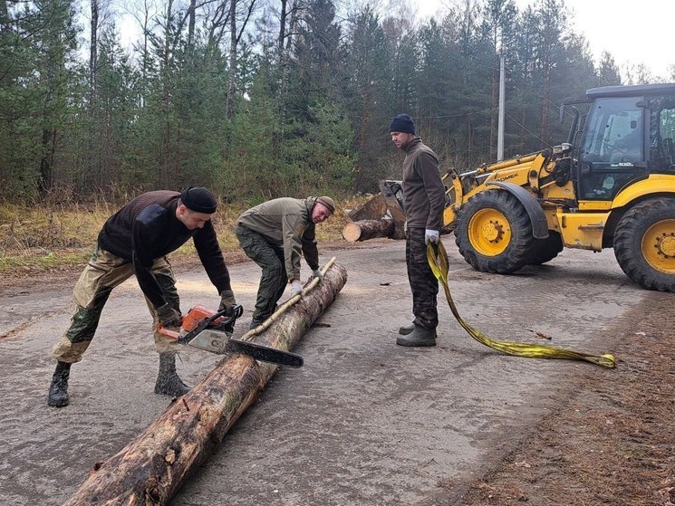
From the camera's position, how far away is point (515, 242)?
931 centimetres

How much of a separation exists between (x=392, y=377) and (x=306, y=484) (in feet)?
6.07

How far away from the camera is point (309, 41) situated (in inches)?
1167

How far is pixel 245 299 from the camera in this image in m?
7.83

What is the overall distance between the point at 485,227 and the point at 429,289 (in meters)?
4.36

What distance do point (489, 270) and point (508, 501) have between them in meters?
7.08

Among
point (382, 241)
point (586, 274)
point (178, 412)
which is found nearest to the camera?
point (178, 412)

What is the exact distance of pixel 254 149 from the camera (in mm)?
20826

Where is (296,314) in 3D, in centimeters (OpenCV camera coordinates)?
(-41, 61, 592)

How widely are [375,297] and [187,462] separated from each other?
513 centimetres

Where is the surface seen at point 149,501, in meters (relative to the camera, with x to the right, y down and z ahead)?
(-0.90, 1.19, 2.85)

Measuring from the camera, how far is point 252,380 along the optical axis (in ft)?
14.1

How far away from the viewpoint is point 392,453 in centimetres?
358

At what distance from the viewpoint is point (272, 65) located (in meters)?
27.1

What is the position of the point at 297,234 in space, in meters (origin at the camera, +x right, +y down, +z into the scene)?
(-0.39, -0.18, 5.87)

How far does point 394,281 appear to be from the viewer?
9.34 m

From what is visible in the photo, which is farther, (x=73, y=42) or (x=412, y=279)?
(x=73, y=42)

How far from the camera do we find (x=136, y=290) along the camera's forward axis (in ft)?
27.3

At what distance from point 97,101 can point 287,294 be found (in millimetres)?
17790

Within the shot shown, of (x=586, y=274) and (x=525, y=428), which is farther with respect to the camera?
(x=586, y=274)

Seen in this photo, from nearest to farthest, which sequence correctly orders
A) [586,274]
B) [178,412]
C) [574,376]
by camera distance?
1. [178,412]
2. [574,376]
3. [586,274]

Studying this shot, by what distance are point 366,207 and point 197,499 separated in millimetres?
11232
